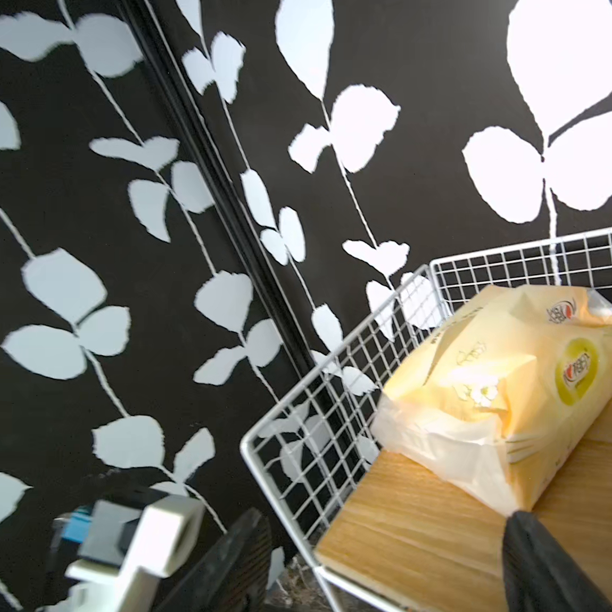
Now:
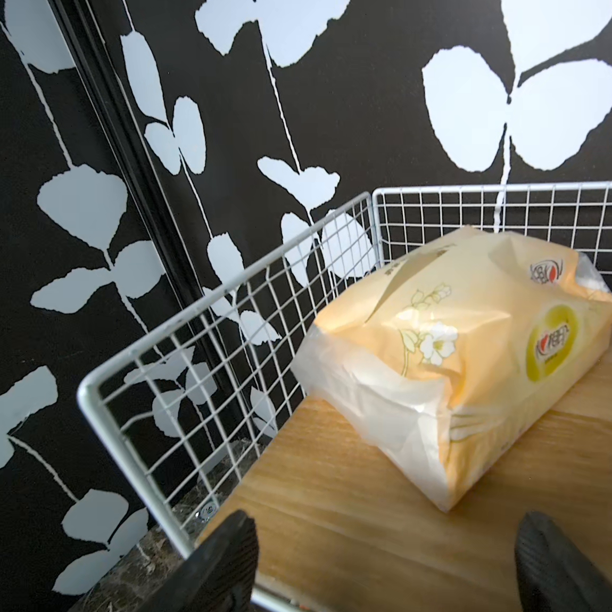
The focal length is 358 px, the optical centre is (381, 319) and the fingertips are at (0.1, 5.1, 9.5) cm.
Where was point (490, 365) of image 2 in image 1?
[527, 398]
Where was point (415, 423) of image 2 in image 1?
[479, 455]
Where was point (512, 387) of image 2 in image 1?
[552, 412]
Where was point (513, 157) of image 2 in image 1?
[557, 204]
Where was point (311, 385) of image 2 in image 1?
[389, 442]
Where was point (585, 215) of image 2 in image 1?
out of view
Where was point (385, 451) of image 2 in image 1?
[458, 484]
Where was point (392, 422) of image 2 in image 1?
[461, 458]
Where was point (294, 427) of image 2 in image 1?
[379, 465]
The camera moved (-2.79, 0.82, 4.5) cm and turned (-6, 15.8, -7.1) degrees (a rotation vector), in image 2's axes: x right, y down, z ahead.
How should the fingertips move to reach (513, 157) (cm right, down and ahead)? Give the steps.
Same point in image 1: (557, 204)
Lens distortion: small
With the camera's turn undone = (557, 204) rotated by (6, -15.8, 7.1) degrees = (464, 190)
Shift in x = 464 - 513 = -49 px
Pixels from centre = 464 - 381 = 83 px
Depth = (focal length * move right - pixels from centre * move ahead) / shift = (358 * (-2.79) - 83 * 4.5) / (-49) = (-998.82 - 373.5) / (-49) = -1372.32 / (-49) = 28.0 cm
Right of the camera ≈ 10.4 cm
Down from the camera ≈ -11.9 cm
Offset = (right, down, depth) - fingertips = (10.4, -11.9, 28.0) - (0.1, 5.1, 9.5) = (10.3, -17.0, 18.5) cm
Is that point where the fingertips would close? no
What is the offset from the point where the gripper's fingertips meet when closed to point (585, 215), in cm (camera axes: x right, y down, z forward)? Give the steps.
Same point in image 1: out of view, so can't triangulate
Estimated depth ≈ 27.1 cm
Right of the camera ≈ 15.5 cm
Down from the camera ≈ -7.4 cm
Offset = (right, down, depth) - fingertips = (15.5, -7.4, 27.1) - (0.1, 5.1, 9.5) = (15.4, -12.5, 17.6) cm
Is that point where the fingertips would close? no
